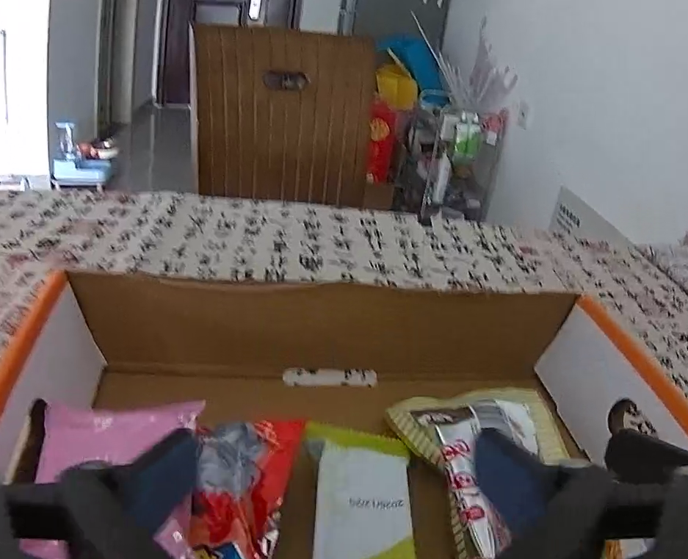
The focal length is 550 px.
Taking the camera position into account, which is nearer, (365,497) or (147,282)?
(365,497)

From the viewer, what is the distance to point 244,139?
1.04m

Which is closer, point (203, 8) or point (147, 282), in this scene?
point (147, 282)

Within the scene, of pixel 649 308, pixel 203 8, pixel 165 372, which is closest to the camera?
pixel 165 372

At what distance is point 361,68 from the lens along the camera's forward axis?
42.91 inches

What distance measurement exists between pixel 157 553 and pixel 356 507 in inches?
6.62

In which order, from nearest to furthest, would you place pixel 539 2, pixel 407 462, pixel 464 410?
1. pixel 407 462
2. pixel 464 410
3. pixel 539 2

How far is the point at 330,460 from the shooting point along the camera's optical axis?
24.0cm

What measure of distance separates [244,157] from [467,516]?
3.083ft

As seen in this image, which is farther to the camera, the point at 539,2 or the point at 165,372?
the point at 539,2

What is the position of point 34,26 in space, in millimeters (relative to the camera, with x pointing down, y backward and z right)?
(-1181, -2047, -1417)

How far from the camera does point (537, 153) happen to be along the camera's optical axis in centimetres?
166.2

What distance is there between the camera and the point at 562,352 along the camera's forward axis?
338mm

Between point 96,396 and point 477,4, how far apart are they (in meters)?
2.47

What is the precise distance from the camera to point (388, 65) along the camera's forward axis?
2596 millimetres

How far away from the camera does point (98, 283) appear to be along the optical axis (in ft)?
0.92

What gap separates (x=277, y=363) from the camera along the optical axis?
323 mm

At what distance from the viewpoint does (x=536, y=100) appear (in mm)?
1674

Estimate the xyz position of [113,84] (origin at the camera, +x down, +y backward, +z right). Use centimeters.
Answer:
(-135.1, -336.6, -156.9)

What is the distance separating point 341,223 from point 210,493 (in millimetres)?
387

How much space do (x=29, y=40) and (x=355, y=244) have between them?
239.4 centimetres

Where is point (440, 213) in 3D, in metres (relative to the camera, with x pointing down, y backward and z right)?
(-0.250, -2.041, 0.361)

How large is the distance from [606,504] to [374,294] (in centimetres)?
23.1
